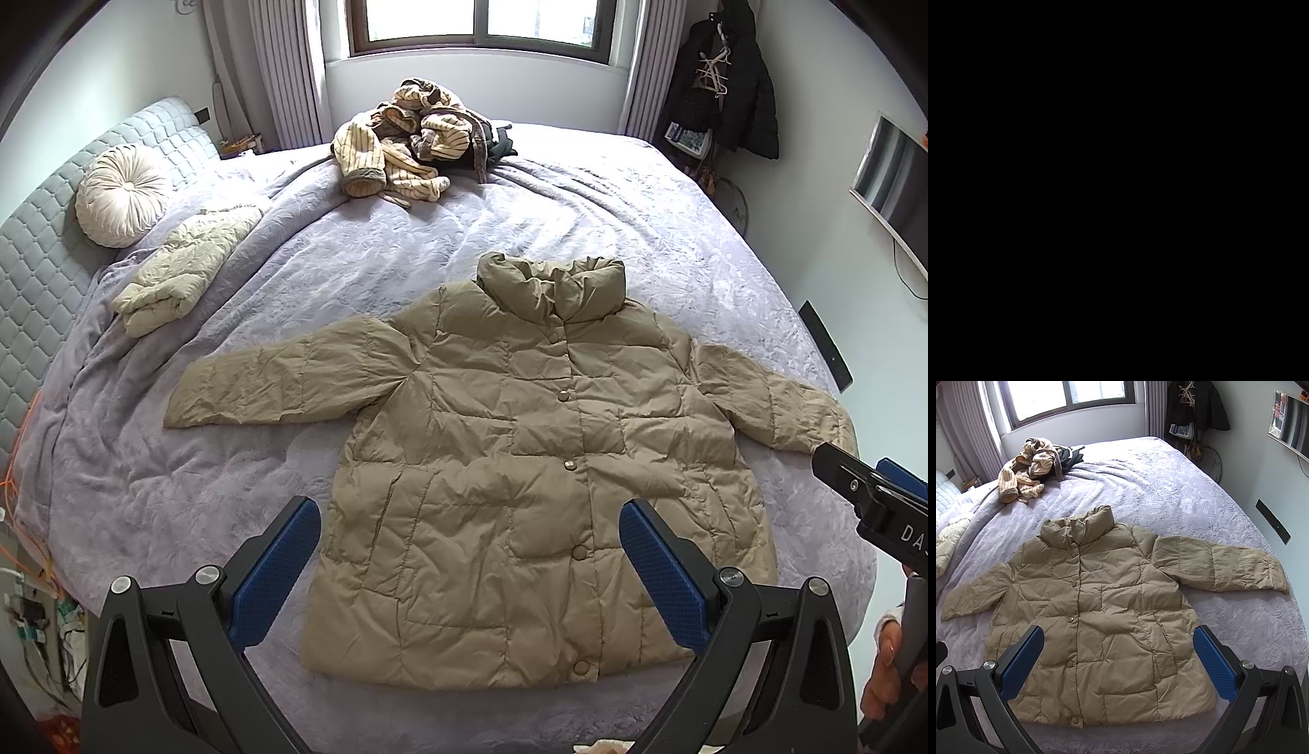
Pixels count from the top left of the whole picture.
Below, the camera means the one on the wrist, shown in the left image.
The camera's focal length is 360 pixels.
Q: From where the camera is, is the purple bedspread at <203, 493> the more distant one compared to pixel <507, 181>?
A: No.
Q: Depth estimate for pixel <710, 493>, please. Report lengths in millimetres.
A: ~405 millimetres.
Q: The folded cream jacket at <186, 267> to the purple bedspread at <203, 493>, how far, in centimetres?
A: ~50.0 centimetres.
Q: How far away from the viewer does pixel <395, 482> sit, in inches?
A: ~16.8 inches.
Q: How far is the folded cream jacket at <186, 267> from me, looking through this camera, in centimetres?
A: ~57.2 centimetres.
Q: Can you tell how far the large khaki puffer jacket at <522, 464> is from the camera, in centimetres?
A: ~44.0 centimetres.
